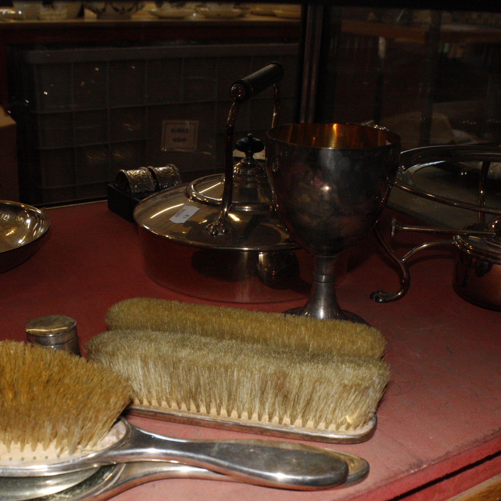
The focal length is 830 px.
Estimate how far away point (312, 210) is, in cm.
54.8
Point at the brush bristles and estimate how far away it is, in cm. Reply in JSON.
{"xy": [243, 380], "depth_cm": 50.9}
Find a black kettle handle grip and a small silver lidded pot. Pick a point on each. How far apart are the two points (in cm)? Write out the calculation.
Black kettle handle grip: pixel (257, 82), depth ≈ 64.6 cm
Small silver lidded pot: pixel (54, 333), depth ≈ 52.7 cm
Gap in the image plane ≈ 22.9 cm
Depth gap = 64.6 - 52.7 = 11.9 cm
Straight-line distance = sqrt(gap in the image plane^2 + depth gap^2) = sqrt(22.9^2 + 11.9^2) = 25.8 cm
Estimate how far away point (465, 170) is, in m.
0.709
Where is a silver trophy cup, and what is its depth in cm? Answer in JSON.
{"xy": [330, 195], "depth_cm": 53.7}
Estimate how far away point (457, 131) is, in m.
0.928
